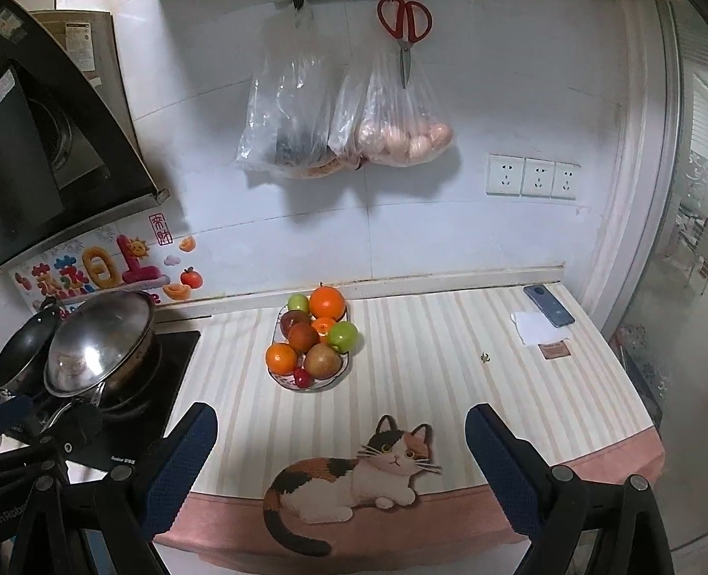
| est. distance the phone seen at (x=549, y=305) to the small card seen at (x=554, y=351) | 14.9 centimeters |
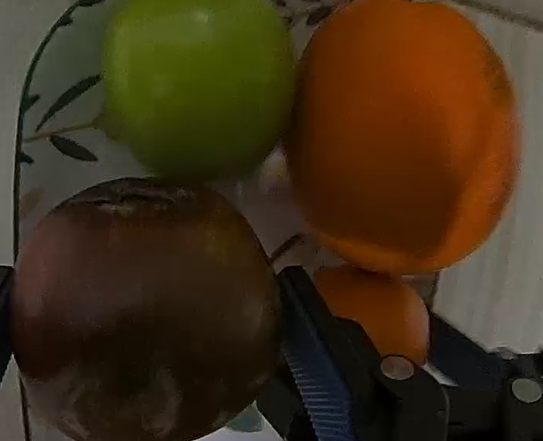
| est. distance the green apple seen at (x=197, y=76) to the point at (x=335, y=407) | 7.4 centimeters |
